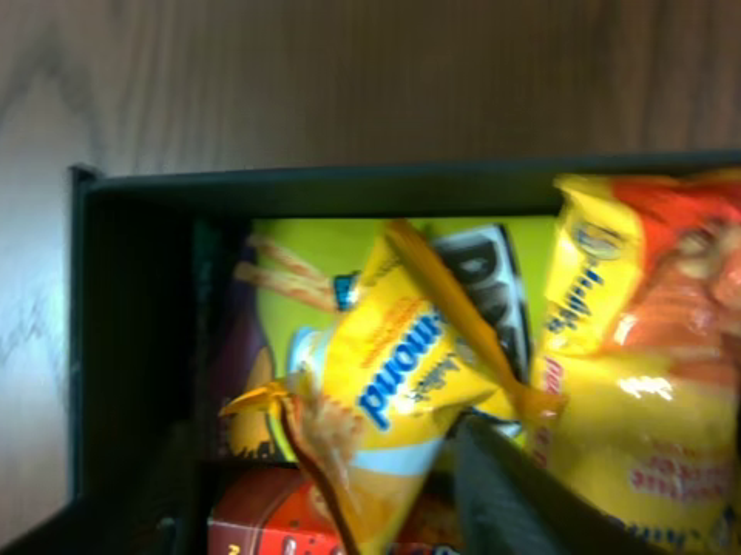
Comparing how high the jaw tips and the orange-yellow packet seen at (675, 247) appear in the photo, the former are lower.
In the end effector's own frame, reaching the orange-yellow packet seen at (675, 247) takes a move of 8 centimetres right, 3 centimetres up and 3 centimetres forward.
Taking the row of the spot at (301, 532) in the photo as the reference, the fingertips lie above it.
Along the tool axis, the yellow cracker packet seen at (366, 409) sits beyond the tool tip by 2 centimetres.
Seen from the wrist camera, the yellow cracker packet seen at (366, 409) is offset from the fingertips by 1 centimetre right.
